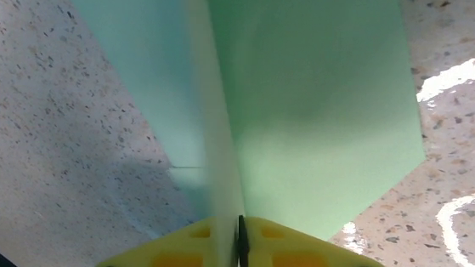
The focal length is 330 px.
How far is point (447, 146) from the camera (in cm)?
8.6
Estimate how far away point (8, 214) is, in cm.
34.5
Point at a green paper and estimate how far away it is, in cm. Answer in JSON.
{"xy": [308, 31], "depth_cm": 8.3}
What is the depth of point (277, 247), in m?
0.070
